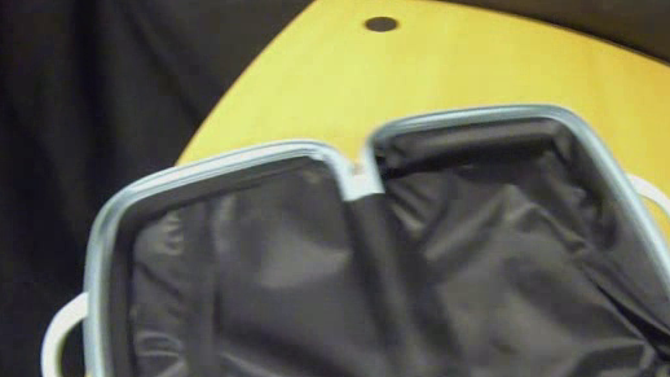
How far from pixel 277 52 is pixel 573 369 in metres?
0.576

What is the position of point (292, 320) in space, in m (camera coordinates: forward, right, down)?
(0.278, -0.033, 0.103)

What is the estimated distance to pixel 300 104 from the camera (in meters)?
0.498

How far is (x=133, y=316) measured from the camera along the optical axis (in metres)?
0.295

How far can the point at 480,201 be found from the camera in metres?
0.366

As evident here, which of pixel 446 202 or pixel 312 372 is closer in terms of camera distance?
pixel 312 372

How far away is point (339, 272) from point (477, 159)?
19.5cm

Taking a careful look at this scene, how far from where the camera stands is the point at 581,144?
1.144 feet

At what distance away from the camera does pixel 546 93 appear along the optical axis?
0.496m

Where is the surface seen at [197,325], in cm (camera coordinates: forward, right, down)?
(28.3, -10.8, 10.7)

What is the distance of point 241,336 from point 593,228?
327 millimetres

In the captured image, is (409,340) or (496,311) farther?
(496,311)

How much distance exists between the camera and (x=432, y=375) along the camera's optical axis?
0.716 feet

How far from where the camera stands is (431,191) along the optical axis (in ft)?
1.256

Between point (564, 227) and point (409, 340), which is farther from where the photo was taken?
point (564, 227)

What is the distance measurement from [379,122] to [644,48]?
0.528 m

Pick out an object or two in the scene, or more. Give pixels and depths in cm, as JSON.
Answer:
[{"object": "suitcase", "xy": [395, 298], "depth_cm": 25.5}]

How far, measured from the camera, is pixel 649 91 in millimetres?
512
